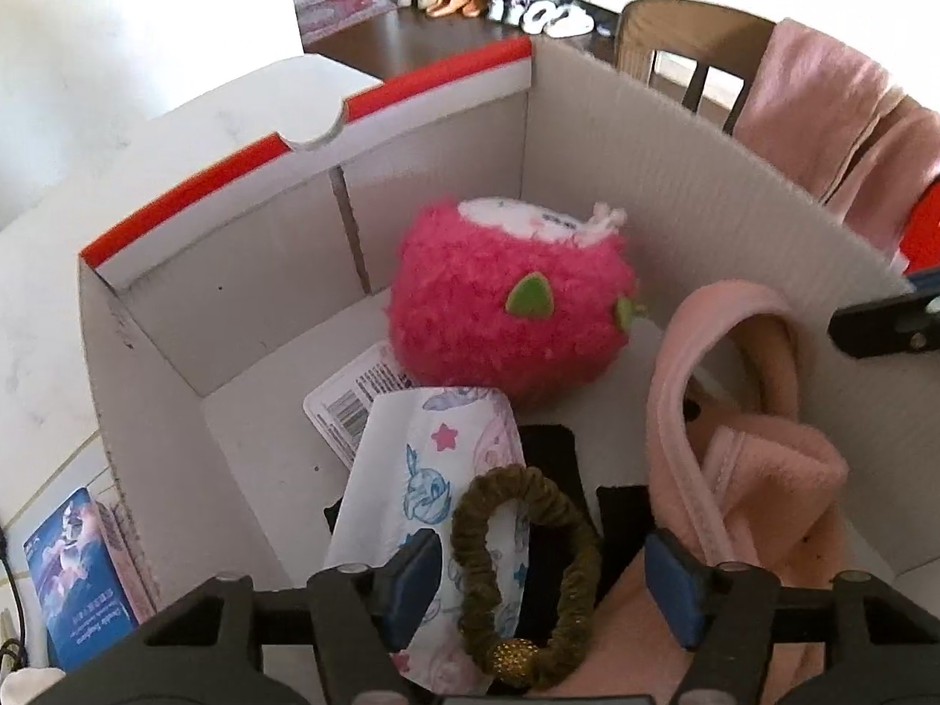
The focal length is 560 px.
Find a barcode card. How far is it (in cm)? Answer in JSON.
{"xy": [348, 402], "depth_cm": 20.8}
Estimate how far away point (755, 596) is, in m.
0.087
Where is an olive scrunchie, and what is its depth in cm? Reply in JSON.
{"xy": [527, 573], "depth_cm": 18.9}
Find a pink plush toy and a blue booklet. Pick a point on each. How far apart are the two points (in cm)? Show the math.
Pink plush toy: pixel (513, 300), depth ≈ 17.4 cm
Blue booklet: pixel (80, 567), depth ≈ 16.6 cm
Gap across the image ≈ 21.0 cm
Depth gap = 17.4 - 16.6 = 0.8 cm
Distance = √(gap across the image² + depth gap²) = √(21.0² + 0.8²) = 21.0 cm
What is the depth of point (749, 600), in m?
0.086
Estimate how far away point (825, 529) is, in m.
0.172
